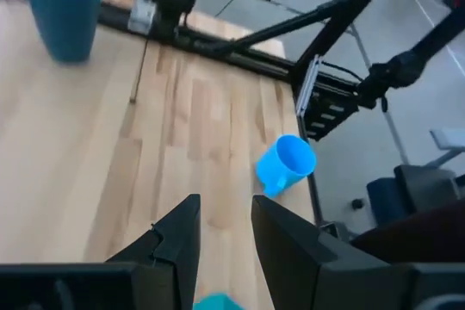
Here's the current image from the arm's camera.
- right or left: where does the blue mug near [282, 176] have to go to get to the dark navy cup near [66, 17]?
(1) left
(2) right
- 1
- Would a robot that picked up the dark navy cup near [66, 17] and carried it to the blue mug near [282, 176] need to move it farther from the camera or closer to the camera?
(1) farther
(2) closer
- 1
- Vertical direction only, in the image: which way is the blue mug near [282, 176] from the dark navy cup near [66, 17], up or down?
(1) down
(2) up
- 1
